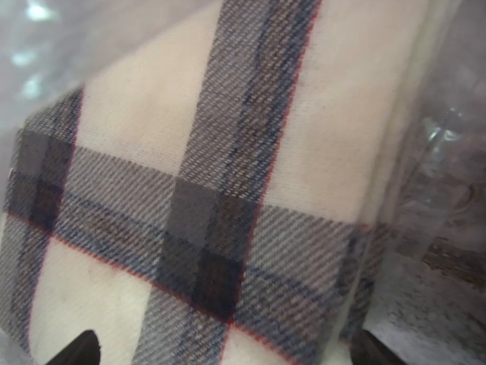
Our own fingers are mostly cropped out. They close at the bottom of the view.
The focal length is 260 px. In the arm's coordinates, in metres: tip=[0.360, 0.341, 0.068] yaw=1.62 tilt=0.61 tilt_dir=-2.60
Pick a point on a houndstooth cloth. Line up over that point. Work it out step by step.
Houndstooth cloth: at (192, 188)
Going straight down, the gripper lands at: (238, 324)
Gap right in the image ≈ -0.023 m
Gap up in the image ≈ 0.057 m
Image right, in the arm's axes = (cos(yaw), sin(yaw)) = (cos(1.62), sin(1.62)) = (-0.049, 0.999)
Image up, in the arm's axes = (-sin(yaw), cos(yaw)) = (-0.999, -0.049)
Move = gap right × image right + gap up × image up = -0.023 × (-0.049, 0.999) + 0.057 × (-0.999, -0.049) = (-0.056, -0.026) m
Target = tip + move = (0.360, 0.341) + (-0.056, -0.026) = (0.304, 0.315) m
Length of the move = √((-0.056)² + (-0.026)²) = 0.062 m
Lined up already (within 0.02 m)? 0.062 ≥ 0.02, so no
